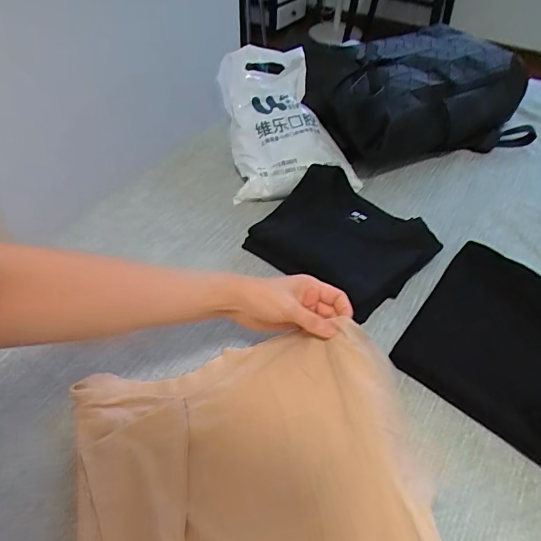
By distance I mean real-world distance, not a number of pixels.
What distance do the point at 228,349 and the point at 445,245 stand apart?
1.243 feet

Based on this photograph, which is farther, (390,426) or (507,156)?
(507,156)

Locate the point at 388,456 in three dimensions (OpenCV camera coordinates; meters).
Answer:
(0.105, 0.165, 0.364)

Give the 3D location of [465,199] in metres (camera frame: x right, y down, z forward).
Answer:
(0.353, -0.129, 0.747)

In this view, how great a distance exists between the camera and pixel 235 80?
28.75 inches

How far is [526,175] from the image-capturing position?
2.667 ft

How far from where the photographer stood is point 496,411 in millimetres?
484

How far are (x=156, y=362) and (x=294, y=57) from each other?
616 mm

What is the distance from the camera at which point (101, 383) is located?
18.88 inches

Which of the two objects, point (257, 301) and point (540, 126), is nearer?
point (257, 301)

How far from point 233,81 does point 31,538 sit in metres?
0.691

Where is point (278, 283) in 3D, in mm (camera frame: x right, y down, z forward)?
(9, 13, 432)

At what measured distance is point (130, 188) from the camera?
732 millimetres

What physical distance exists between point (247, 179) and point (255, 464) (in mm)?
474

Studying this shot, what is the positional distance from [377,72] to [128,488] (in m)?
0.751

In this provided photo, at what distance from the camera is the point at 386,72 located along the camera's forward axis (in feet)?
2.477

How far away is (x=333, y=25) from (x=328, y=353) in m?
2.571

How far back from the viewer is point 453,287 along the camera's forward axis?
58.8 cm

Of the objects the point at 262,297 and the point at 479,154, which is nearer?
the point at 262,297

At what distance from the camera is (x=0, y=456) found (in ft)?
1.447

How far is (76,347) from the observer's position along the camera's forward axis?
51.8 cm

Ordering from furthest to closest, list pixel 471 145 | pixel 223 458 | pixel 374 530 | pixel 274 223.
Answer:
pixel 471 145, pixel 274 223, pixel 223 458, pixel 374 530

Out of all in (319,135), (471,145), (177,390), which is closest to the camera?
(177,390)
